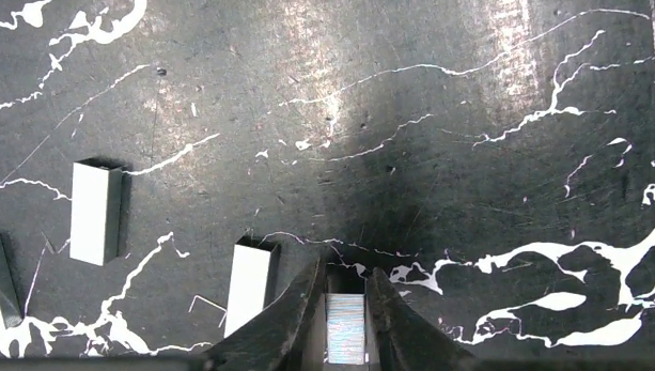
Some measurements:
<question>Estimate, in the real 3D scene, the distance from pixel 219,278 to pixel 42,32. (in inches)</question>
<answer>3.8</answer>
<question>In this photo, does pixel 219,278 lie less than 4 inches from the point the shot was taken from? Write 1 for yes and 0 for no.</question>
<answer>0</answer>
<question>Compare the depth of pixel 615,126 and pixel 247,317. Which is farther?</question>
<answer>pixel 247,317</answer>
